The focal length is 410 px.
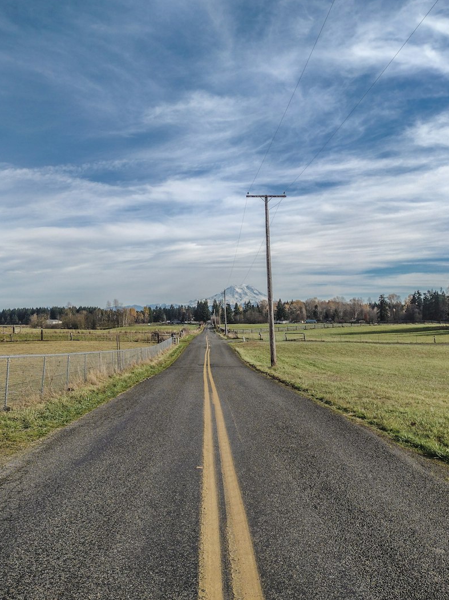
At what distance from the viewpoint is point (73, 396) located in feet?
43.1

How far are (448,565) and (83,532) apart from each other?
3.13 m

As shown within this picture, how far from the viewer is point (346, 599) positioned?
2976 millimetres

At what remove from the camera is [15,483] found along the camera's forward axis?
5457mm

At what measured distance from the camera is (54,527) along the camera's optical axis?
163 inches

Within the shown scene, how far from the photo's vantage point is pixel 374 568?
3.36m

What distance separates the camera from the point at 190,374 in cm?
2044

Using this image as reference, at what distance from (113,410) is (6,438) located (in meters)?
3.20

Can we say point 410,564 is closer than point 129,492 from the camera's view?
Yes

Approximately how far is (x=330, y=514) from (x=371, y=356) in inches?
1535

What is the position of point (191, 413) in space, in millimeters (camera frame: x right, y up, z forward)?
(-801, -2772, 10316)

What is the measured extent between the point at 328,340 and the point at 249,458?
6383 centimetres

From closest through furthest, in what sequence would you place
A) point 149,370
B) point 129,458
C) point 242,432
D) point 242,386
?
point 129,458 < point 242,432 < point 242,386 < point 149,370

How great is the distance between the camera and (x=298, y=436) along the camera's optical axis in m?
7.96

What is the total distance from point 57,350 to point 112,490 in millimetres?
50186

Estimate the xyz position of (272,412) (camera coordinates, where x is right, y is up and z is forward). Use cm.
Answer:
(120, -279, 1052)

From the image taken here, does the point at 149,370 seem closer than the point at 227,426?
No

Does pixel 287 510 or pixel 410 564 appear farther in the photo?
pixel 287 510

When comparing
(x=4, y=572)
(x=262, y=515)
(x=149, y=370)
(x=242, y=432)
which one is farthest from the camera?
(x=149, y=370)

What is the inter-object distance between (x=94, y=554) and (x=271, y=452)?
3671 mm

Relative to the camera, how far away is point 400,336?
7785 centimetres

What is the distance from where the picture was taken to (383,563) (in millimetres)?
3437

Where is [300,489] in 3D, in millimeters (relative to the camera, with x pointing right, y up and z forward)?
(906, -2268, 5151)
